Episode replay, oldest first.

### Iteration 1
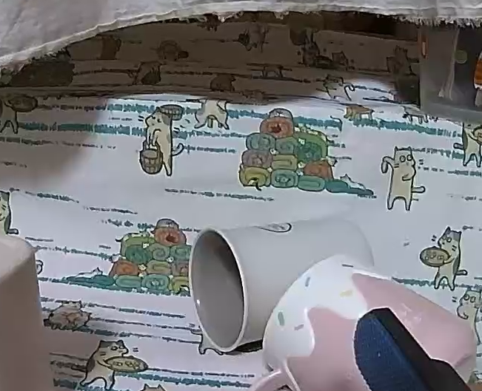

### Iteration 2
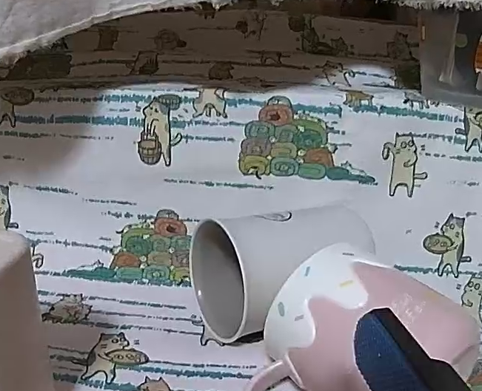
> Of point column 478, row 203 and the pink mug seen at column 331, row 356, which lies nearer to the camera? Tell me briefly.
The pink mug seen at column 331, row 356.
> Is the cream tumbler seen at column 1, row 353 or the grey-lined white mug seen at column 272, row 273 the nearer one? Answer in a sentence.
The nearer one is the cream tumbler.
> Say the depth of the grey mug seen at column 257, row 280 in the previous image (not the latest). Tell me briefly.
Around 26.2 cm.
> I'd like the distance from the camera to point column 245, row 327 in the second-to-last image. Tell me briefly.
25.9 cm or so.
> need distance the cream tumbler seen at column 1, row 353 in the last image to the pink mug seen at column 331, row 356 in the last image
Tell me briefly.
14.7 cm or so.
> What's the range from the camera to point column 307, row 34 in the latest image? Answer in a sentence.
I'd estimate 47.3 cm.
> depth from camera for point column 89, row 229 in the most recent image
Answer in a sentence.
Point column 89, row 229 in the most recent image sits about 36.7 cm away.
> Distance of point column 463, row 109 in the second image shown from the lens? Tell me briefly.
Approximately 34.3 cm.
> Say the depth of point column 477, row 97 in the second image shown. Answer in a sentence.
It's about 33.5 cm away.
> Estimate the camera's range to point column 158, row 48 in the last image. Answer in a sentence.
I'd say 46.0 cm.
